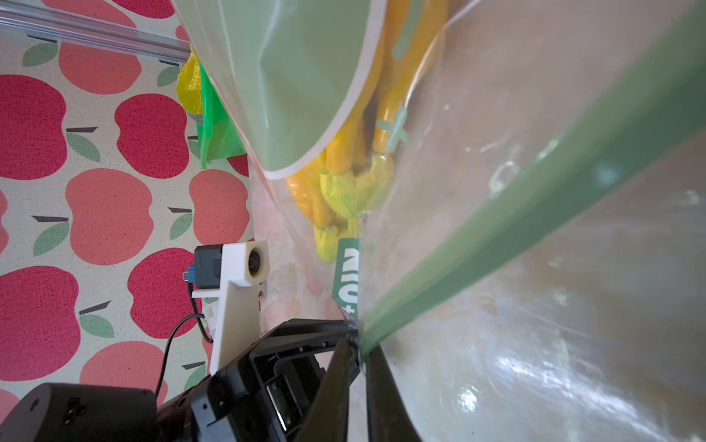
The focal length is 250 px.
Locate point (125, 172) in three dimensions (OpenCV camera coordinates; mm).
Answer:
(-490, -85, 531)

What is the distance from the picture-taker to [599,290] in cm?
8.4

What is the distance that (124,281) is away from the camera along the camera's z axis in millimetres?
511

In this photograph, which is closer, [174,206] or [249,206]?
[174,206]

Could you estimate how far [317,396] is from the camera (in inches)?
2.66

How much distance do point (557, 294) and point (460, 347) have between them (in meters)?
0.057

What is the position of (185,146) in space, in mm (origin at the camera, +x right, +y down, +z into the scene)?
(-404, -156, 597)

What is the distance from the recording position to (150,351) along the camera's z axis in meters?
0.527

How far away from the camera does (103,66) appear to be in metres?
0.528

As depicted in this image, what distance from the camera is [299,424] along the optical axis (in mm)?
141

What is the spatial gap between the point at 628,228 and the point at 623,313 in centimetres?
2.6

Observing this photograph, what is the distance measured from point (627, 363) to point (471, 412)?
0.075 m

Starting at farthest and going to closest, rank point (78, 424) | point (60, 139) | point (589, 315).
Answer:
point (60, 139)
point (78, 424)
point (589, 315)

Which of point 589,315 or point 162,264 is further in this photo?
point 162,264

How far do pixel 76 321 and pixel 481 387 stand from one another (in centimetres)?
69.7

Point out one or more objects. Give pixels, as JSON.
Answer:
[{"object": "green zip strip", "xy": [535, 214]}]

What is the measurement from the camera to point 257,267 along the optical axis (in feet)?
0.594

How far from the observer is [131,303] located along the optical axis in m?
0.516
